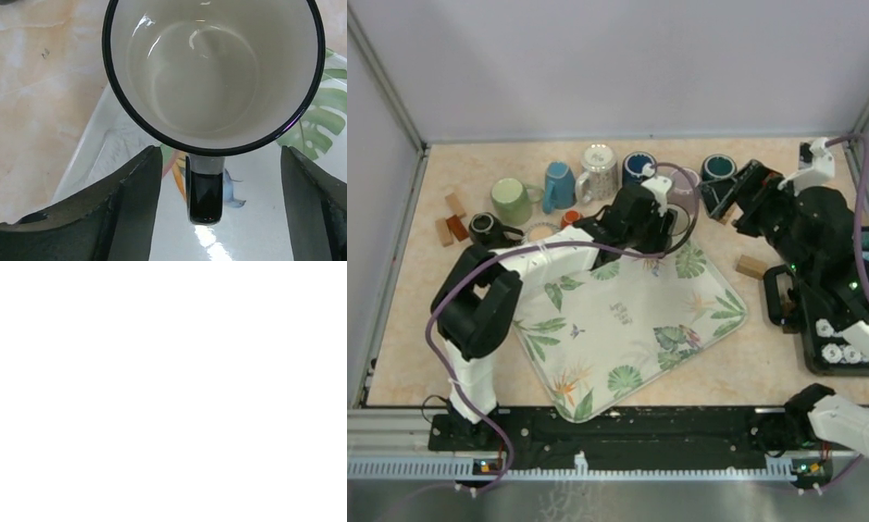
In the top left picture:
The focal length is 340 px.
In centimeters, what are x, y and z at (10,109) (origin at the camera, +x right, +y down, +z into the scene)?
(-10.4, -1.4, 23.1)

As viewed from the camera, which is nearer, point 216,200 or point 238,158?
point 216,200

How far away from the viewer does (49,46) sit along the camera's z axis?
0.230 metres

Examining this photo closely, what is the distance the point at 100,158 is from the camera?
0.227 metres

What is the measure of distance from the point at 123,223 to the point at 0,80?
17.8 cm

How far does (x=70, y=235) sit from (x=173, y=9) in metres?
0.117

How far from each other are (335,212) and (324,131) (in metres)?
0.165

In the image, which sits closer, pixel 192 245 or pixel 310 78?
pixel 310 78

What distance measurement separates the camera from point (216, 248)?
22.7cm

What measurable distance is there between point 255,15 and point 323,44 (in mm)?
37

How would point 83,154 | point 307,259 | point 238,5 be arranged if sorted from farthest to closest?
point 83,154, point 238,5, point 307,259

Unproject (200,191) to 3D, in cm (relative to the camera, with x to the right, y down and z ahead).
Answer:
(1.2, 2.5, 14.0)

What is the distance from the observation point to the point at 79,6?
22.8cm

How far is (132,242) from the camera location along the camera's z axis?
0.338 feet

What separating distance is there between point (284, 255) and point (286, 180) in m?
0.119

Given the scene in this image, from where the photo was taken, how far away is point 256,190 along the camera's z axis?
0.741ft

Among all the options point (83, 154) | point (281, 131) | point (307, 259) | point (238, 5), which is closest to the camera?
point (307, 259)

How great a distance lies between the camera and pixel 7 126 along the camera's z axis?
0.760ft

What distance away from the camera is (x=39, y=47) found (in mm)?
230

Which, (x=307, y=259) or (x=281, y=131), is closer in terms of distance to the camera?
(x=307, y=259)

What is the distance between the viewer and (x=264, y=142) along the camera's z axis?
5.04 inches

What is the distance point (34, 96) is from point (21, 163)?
0.145ft

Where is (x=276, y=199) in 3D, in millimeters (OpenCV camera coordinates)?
(71, 48, 226)
